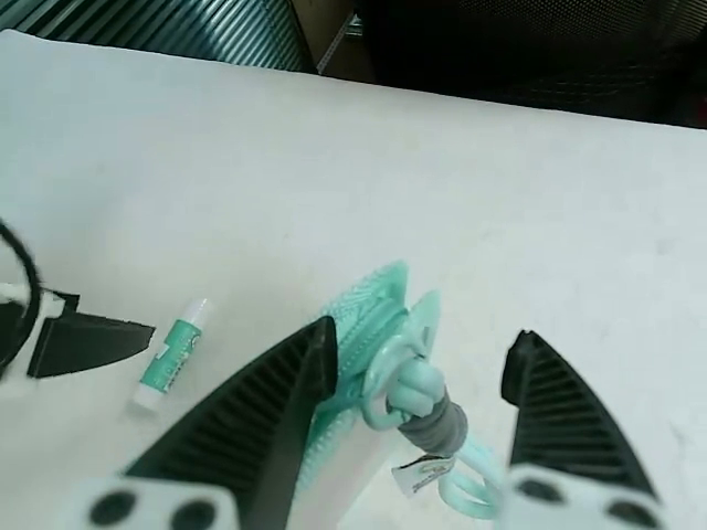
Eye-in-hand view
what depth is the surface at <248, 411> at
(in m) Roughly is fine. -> Approximately 0.10 metres.
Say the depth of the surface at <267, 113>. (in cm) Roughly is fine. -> Approximately 39 centimetres.
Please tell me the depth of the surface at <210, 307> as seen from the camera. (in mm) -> Approximately 329 millimetres.
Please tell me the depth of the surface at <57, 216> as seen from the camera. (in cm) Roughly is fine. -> Approximately 38 centimetres.
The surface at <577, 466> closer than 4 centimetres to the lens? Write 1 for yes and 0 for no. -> 0
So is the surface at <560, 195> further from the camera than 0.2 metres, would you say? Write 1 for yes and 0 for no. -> 1
